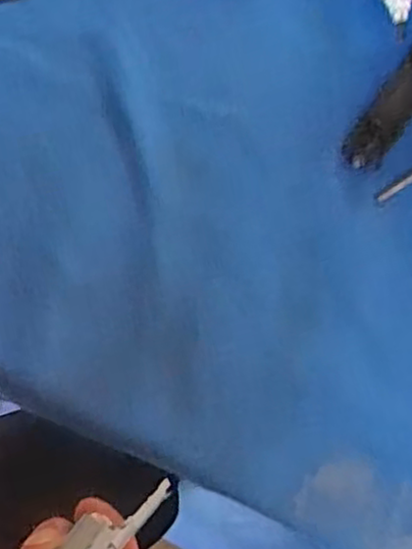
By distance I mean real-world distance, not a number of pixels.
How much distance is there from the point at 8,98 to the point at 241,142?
134mm

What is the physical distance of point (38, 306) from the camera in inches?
14.21

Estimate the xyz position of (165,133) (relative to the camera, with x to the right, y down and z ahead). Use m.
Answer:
(-0.024, -0.078, 0.420)

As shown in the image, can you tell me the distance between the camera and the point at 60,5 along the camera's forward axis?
44.6 cm

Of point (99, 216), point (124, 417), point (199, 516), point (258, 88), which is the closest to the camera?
point (124, 417)

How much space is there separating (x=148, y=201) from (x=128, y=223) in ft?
0.057

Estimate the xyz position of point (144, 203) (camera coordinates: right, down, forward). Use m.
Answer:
(-0.034, -0.038, 0.401)

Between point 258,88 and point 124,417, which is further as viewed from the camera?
point 258,88

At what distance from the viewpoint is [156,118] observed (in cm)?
42.3

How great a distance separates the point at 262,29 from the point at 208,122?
6.8 centimetres

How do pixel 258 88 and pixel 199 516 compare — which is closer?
pixel 258 88

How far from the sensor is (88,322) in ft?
1.189

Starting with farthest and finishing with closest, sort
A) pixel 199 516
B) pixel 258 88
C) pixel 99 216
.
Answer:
pixel 199 516 → pixel 258 88 → pixel 99 216

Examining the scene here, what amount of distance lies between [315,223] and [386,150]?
0.059 metres

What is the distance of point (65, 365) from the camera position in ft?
1.143

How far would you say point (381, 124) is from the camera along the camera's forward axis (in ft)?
1.410

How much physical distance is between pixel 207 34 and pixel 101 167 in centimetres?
10.5

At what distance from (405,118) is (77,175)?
0.185 metres

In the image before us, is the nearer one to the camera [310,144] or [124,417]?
[124,417]

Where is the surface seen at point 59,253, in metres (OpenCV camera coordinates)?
(-0.077, -0.011, 0.379)

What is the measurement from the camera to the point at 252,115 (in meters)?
0.426

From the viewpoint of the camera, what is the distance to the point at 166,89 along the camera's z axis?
1.409ft

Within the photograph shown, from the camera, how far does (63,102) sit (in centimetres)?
42.1
